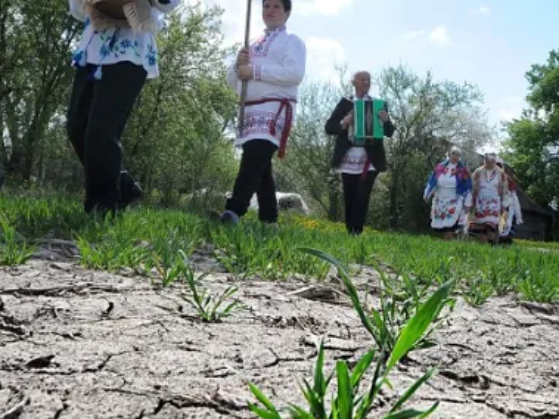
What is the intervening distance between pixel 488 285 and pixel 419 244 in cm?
294

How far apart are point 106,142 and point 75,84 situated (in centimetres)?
60

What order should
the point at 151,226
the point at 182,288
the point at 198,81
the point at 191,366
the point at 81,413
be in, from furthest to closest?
the point at 198,81, the point at 151,226, the point at 182,288, the point at 191,366, the point at 81,413

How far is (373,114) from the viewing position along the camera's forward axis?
7323 millimetres

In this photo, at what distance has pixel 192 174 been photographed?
668 inches

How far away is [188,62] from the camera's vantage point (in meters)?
15.6

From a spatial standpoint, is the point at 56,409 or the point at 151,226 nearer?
the point at 56,409

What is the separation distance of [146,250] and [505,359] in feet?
5.52

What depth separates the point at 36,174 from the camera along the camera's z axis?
13.3 m

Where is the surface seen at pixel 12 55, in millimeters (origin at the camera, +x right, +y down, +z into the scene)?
(-5125, -2958, 12380)

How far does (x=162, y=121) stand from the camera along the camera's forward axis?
14.9 m

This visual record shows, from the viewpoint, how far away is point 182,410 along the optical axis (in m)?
1.14

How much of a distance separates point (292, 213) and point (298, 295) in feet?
56.9

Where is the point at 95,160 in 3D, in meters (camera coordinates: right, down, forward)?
(-1.11, -0.30, 3.87)

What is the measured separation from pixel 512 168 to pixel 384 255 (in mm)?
33723

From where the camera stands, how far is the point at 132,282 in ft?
7.61

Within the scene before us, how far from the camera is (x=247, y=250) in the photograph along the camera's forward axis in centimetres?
308

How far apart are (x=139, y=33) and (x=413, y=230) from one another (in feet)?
85.6

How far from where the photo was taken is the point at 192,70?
15.7 m

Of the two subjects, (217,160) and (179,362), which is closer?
(179,362)

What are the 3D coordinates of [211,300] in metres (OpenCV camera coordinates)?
(-0.22, 0.29, 2.07)

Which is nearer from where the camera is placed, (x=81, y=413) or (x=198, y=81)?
(x=81, y=413)

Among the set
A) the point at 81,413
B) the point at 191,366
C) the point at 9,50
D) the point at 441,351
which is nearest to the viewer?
the point at 81,413
